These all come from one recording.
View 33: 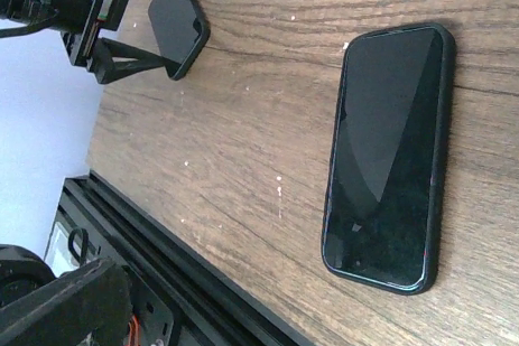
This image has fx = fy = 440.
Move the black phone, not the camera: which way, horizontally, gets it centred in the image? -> Left.
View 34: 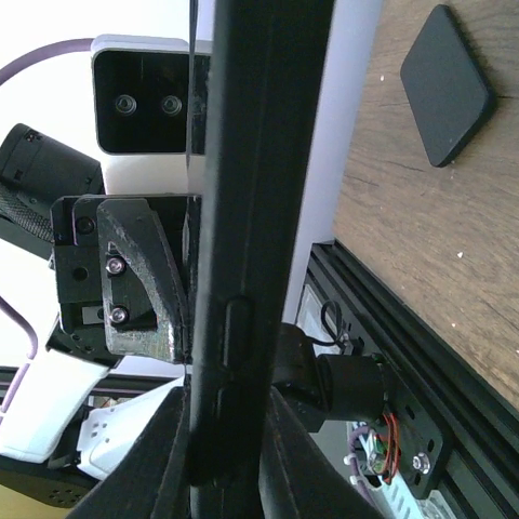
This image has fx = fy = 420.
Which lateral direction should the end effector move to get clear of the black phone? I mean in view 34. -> Left.
